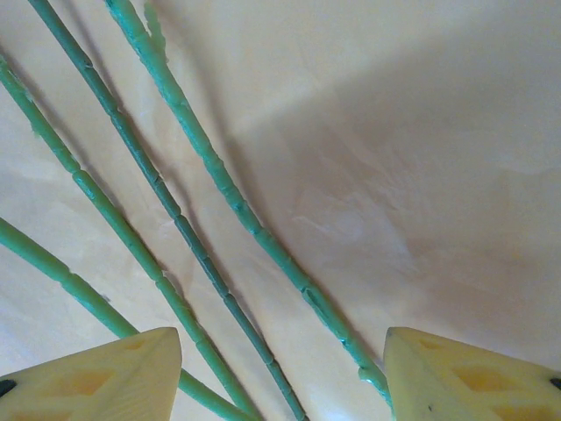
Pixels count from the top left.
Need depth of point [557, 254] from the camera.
85 millimeters
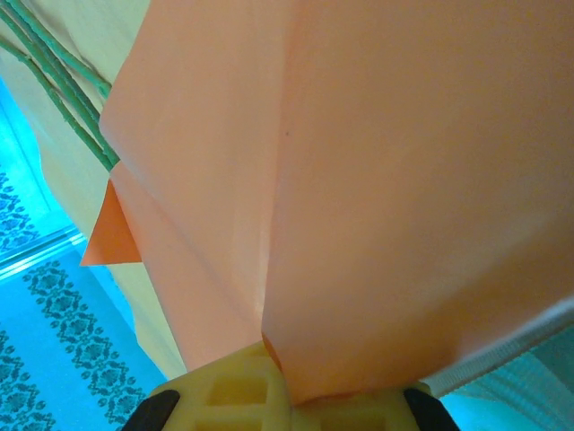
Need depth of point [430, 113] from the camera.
60 millimeters
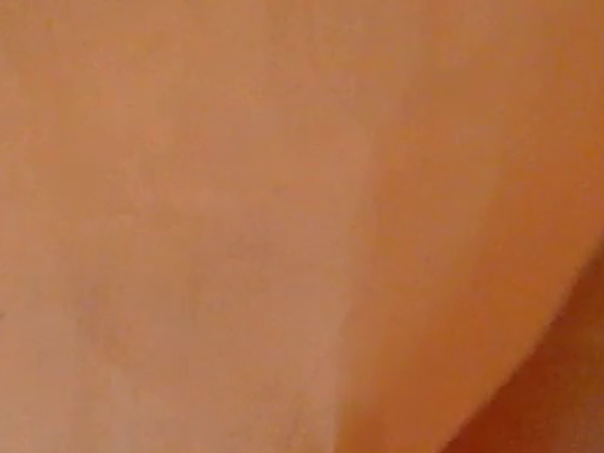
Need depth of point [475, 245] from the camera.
130 millimeters
